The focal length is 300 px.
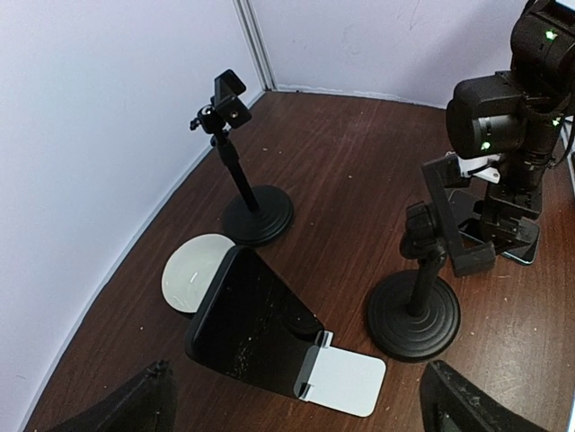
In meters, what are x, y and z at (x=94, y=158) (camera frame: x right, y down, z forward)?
(-0.340, -0.113, 0.427)

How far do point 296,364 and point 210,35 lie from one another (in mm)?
654

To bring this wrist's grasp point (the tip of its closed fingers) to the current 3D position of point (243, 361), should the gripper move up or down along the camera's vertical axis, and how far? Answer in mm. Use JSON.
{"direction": "down", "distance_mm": 28}

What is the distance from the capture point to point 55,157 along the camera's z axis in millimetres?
363

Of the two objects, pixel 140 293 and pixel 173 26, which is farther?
pixel 173 26

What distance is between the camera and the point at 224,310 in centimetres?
15.4

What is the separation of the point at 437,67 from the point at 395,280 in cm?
47.5

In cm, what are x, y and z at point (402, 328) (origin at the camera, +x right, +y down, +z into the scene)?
(11.8, 11.1, 30.4)

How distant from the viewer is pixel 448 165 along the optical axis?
0.569 ft

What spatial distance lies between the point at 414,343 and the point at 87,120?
22.30 inches

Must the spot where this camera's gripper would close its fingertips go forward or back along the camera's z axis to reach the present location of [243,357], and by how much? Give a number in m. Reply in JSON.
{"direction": "forward", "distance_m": 0.075}

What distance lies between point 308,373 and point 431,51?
0.618 meters

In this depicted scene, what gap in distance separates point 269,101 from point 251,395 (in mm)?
628

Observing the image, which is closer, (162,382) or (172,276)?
(162,382)

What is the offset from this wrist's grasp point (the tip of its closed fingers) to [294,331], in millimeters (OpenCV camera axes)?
(-2, 26, 125)

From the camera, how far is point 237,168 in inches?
15.11

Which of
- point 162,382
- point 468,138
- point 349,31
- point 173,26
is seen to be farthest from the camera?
point 349,31

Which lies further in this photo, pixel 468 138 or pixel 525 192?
pixel 525 192

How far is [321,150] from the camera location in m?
0.534

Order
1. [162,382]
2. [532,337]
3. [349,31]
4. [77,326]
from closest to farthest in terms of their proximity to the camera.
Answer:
[162,382] < [532,337] < [77,326] < [349,31]

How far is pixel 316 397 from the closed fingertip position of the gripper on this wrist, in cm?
23.8

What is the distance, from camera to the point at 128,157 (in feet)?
1.592

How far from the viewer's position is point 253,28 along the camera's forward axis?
0.637 meters

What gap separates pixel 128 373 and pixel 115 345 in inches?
2.23

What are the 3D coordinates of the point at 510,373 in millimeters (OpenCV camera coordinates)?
(240, 165, 250)

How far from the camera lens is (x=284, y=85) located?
77.5 centimetres

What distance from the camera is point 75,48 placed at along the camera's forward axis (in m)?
0.333
